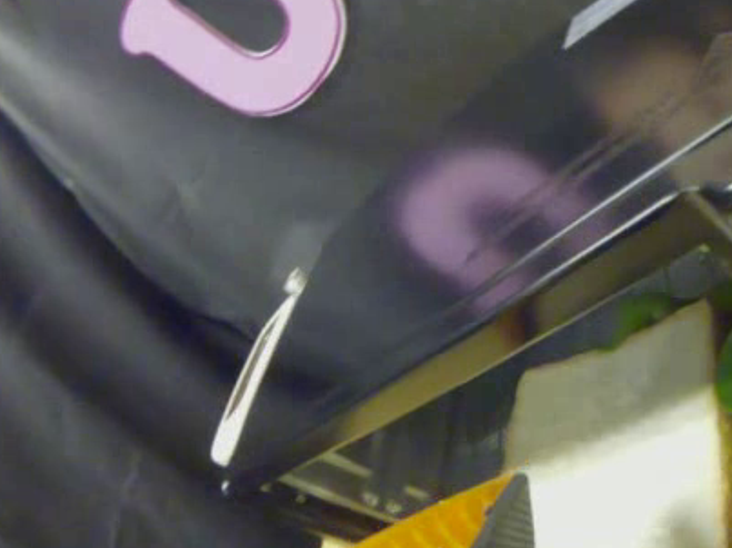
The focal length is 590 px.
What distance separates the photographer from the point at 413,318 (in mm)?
170

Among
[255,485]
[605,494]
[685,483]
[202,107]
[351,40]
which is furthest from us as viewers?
[202,107]

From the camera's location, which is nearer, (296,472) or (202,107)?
(296,472)

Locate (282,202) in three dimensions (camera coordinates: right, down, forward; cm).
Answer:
(-12.0, -10.5, 81.5)

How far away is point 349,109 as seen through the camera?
0.69 m

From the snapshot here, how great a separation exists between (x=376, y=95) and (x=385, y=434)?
47.8 centimetres

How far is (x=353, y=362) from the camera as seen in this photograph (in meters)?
0.20

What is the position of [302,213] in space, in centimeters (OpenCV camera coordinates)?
(-9.1, -9.0, 82.1)

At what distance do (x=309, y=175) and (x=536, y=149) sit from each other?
62.4cm

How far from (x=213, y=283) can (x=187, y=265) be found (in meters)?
0.05

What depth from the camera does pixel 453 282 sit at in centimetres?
16.0

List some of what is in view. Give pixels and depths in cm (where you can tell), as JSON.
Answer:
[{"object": "sandwich", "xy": [638, 450]}, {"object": "toaster oven", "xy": [671, 187], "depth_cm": 9.8}]

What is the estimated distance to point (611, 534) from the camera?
0.536 feet

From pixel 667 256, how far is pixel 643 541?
111 millimetres

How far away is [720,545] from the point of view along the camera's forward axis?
126 mm

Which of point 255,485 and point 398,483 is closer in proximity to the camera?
point 255,485

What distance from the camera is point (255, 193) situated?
2.669 ft

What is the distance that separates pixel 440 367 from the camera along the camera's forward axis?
0.15m
